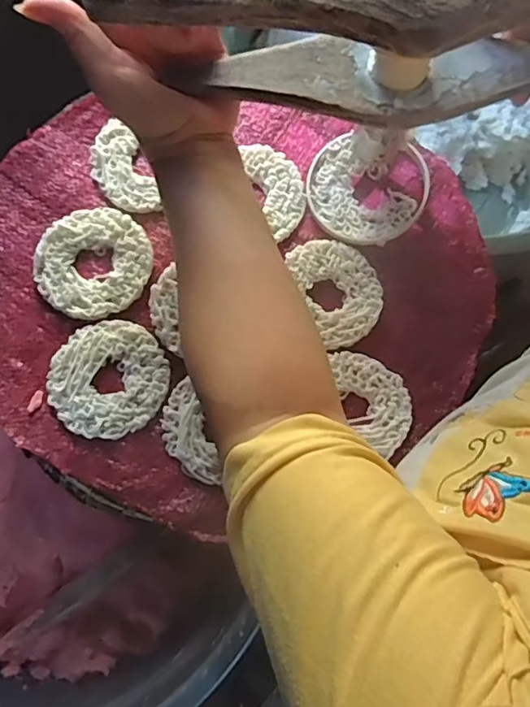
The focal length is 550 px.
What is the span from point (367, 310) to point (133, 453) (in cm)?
18.8

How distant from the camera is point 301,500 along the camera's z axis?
230mm

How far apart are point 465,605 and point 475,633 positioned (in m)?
0.010

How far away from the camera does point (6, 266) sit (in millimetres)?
391

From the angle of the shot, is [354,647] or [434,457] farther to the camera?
[434,457]

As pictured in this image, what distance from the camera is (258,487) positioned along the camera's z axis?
25.0 cm

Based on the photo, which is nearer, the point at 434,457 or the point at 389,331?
the point at 434,457

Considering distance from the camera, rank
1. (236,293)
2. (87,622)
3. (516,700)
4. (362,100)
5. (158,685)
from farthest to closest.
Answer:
(87,622) → (158,685) → (362,100) → (236,293) → (516,700)

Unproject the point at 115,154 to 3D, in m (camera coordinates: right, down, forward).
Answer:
(-0.111, -0.147, 0.407)

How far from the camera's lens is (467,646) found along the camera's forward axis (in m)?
0.168

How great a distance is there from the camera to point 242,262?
0.300m

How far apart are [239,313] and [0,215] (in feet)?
0.740

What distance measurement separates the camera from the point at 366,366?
14.97 inches

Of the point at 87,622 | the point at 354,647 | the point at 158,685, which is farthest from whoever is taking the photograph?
the point at 87,622

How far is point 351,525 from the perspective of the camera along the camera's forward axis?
0.213 metres

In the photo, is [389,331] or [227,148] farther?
[389,331]

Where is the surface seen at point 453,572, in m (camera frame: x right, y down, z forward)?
(0.066, 0.077, 0.194)

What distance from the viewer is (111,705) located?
0.373m

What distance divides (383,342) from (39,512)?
0.325 metres

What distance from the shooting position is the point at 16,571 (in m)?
0.469

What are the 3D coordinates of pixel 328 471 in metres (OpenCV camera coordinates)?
(0.027, 0.051, 0.236)

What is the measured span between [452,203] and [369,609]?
0.312 m

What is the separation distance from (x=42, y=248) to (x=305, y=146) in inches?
8.21
